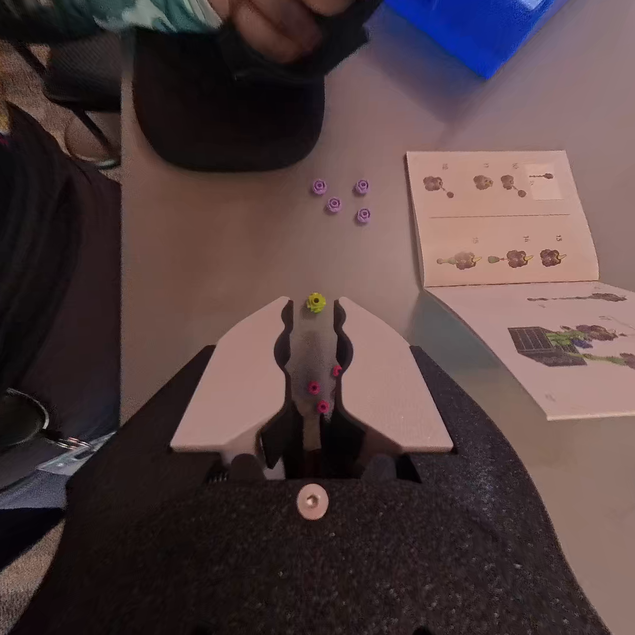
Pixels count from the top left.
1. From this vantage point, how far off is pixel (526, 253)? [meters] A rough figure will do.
about 0.18 meters
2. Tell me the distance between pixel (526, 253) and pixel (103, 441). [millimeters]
about 325 millimeters
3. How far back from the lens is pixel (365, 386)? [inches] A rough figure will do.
about 3 inches
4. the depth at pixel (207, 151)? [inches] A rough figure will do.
about 7 inches
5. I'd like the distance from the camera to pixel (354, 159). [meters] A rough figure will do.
about 0.19 meters
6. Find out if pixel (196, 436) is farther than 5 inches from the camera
no
